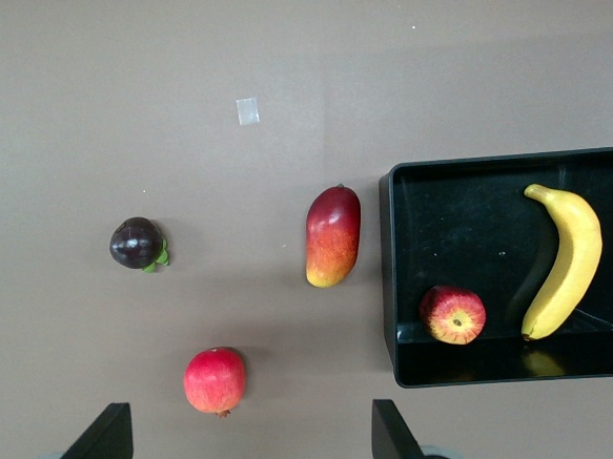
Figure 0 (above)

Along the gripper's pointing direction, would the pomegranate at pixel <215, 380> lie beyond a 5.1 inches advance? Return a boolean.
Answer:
true
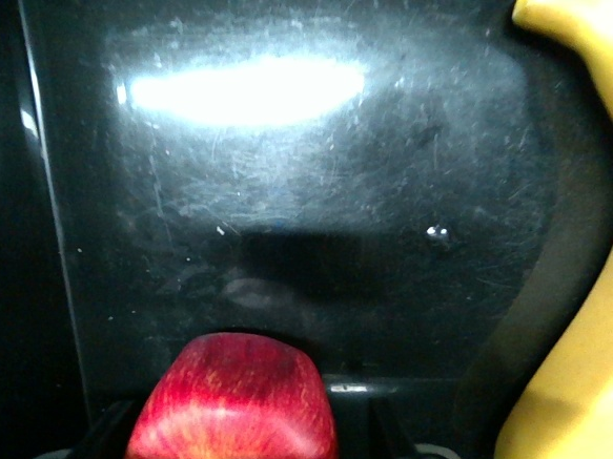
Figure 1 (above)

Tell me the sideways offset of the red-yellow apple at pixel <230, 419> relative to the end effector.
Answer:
left: 0.1 inches
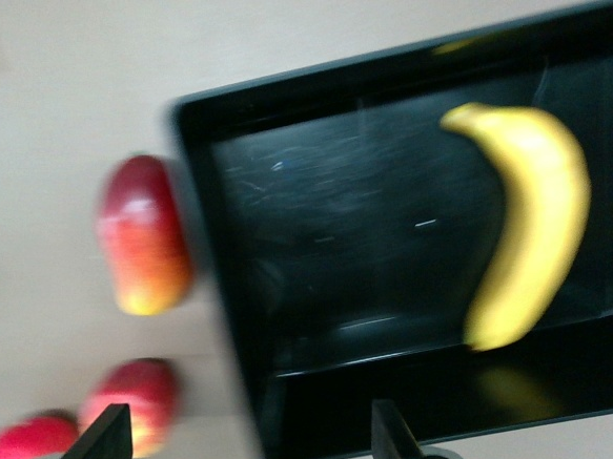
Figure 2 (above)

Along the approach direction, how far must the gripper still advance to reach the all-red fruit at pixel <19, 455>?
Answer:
approximately 5.9 inches
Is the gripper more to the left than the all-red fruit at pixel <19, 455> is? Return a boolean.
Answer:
false
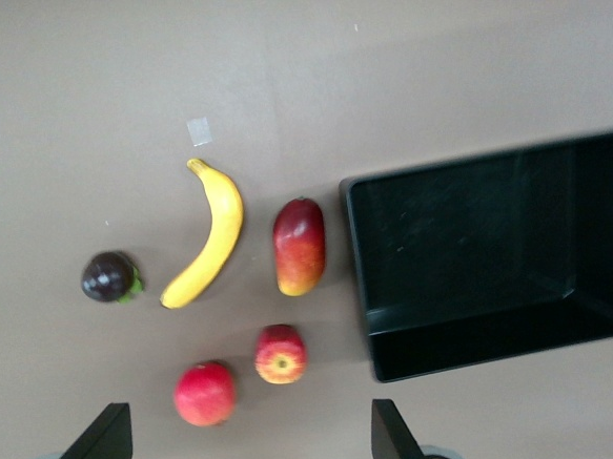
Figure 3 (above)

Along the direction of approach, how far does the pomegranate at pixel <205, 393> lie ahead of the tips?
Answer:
approximately 13.2 inches
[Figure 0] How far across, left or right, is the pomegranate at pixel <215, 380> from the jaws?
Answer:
left: 2.6 inches
